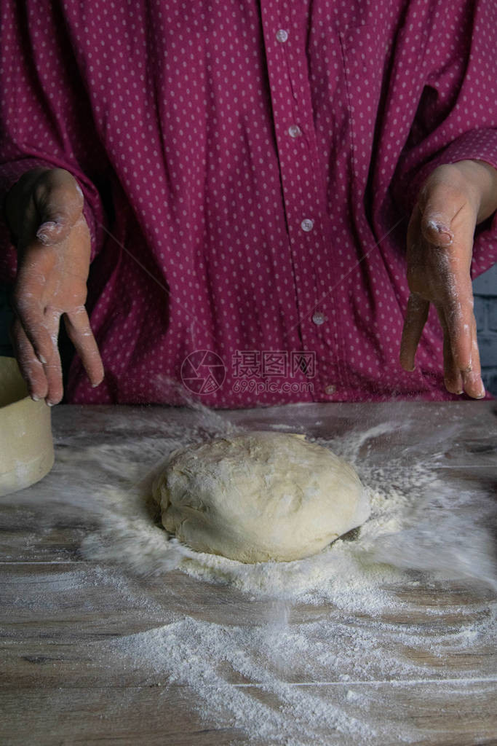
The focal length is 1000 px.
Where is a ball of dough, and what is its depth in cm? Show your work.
Pixel: (260, 496)
Edges: (153, 495), (367, 500)
Apparent size = √((367 − 153)² + (500 − 495)²) = 214 px
Physical size ≈ 18.0 cm
Distance = focal length × physical size / apparent size = 1000 × 18.0 / 214 = 84.1 cm
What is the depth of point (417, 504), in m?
0.892
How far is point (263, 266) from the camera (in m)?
1.134
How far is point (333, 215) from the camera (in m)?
1.127
